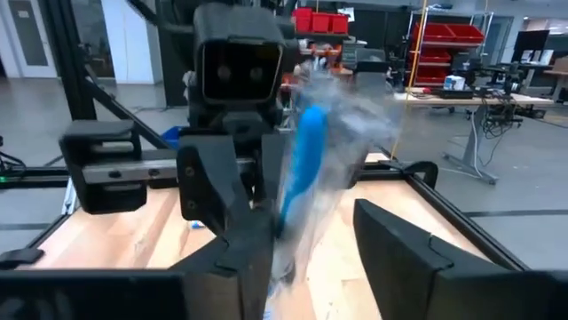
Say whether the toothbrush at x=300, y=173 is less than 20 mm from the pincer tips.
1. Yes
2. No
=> 2
